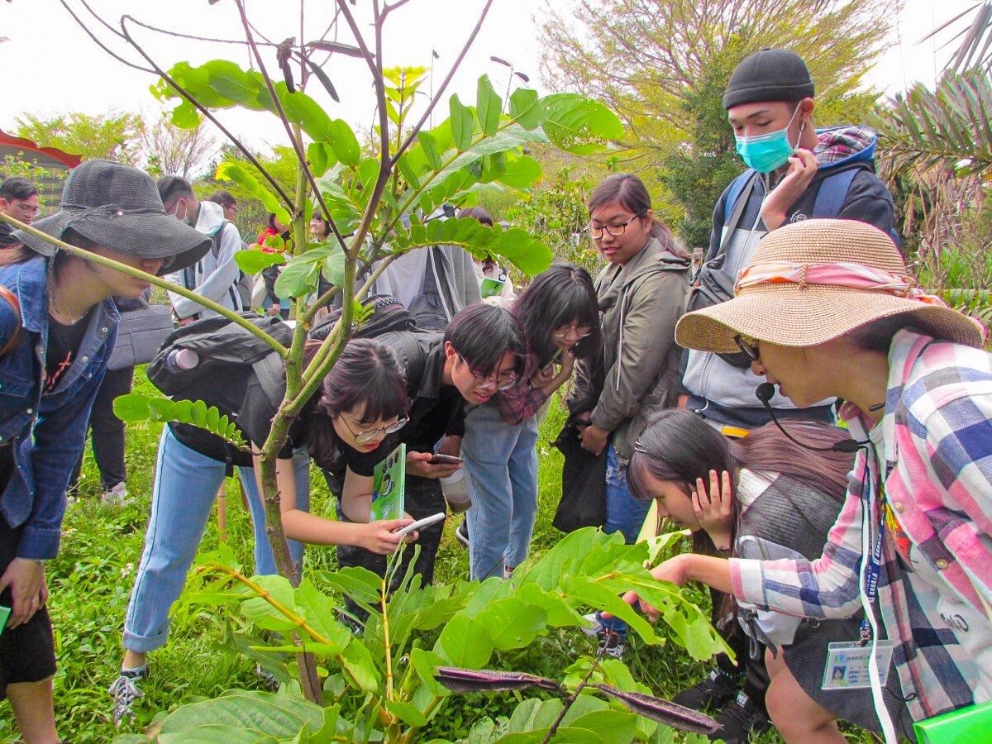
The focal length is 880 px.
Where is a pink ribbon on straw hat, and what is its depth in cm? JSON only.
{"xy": [833, 279], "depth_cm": 113.7}
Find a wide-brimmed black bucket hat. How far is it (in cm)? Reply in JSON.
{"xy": [119, 217], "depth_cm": 148.2}
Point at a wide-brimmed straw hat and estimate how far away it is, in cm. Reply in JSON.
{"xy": [822, 291], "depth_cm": 113.7}
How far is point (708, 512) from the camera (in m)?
1.58
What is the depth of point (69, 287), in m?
1.50
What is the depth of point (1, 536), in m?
1.48
